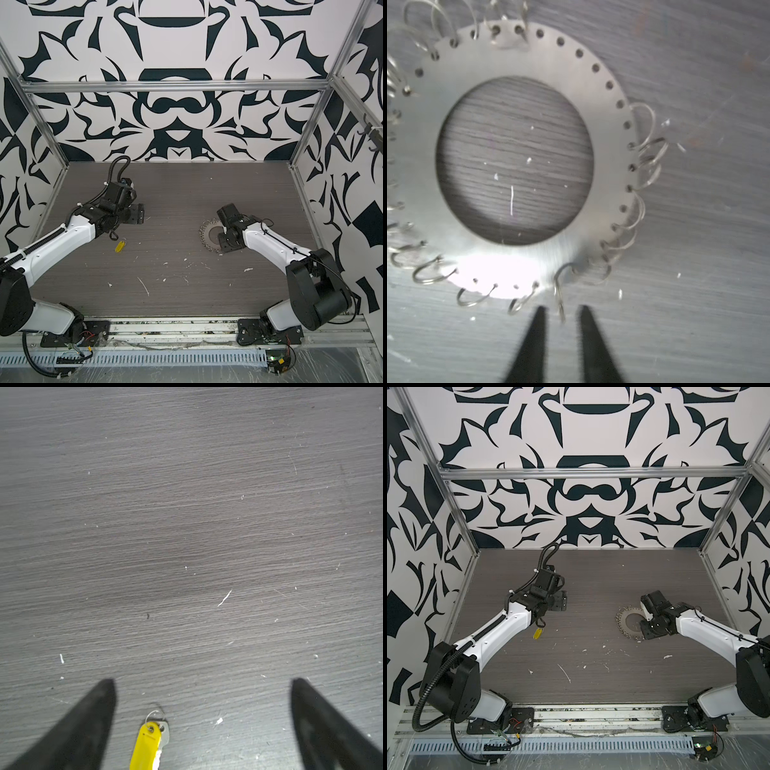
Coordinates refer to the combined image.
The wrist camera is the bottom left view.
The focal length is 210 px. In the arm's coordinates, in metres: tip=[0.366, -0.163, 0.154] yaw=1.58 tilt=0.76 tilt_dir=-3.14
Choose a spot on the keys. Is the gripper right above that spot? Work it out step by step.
Keys: pixel (146, 747)
Where the gripper would land: (196, 661)
Error right in the picture ≈ -0.049 m
Error up in the picture ≈ -0.073 m
Picture right, in the arm's axes = (cos(yaw), sin(yaw)) = (cos(1.58), sin(1.58)) = (-0.009, 1.000)
Picture up, in the arm's axes = (-sin(yaw), cos(yaw)) = (-1.000, -0.009)
Move = error right × picture right + error up × picture up = -0.049 × (-0.009, 1.000) + (-0.073) × (-1.000, -0.009) = (0.073, -0.048) m
Goal = tip + move = (0.366, -0.163) + (0.073, -0.048) = (0.439, -0.211) m
Length of the move = √(0.073² + (-0.048)²) = 0.087 m
Lined up (within 0.02 m)? 0.087 ≥ 0.02, so no
